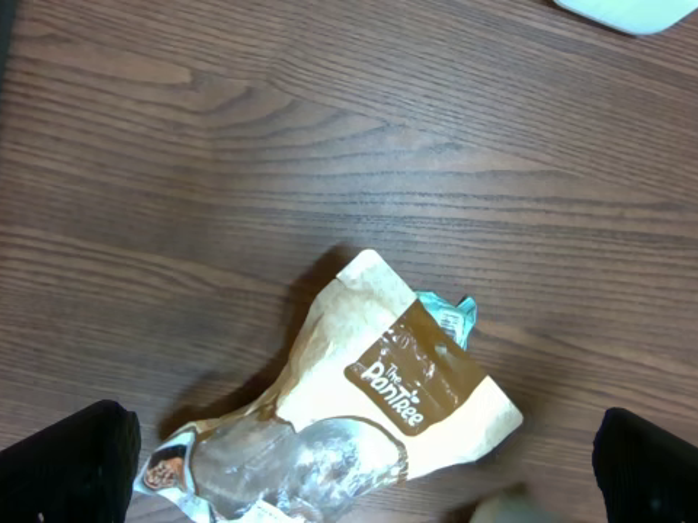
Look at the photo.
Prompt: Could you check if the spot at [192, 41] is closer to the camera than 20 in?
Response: yes

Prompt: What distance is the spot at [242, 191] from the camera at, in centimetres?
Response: 31.9 cm

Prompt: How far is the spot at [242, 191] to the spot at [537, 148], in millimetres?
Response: 212 mm

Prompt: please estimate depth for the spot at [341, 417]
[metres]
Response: 0.295 m

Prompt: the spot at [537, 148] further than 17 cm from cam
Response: yes

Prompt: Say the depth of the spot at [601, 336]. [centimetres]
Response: 36.6 cm

